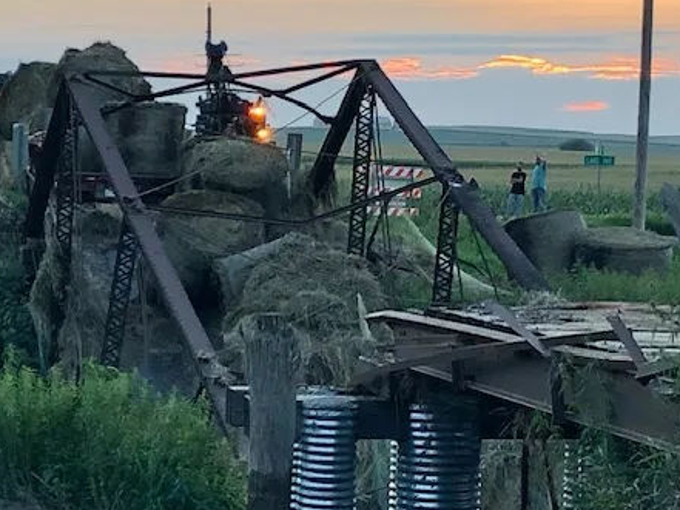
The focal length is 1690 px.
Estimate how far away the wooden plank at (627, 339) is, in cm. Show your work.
Edge pixels: (611, 314), (642, 365)
True size ≈ 27.9 cm
Size in the image = √((642 − 611)² + (365 − 314)²) = 60 px
Distance = focal length × true size ÷ size in the image = 1690 × 27.9 ÷ 60 = 785.9 cm
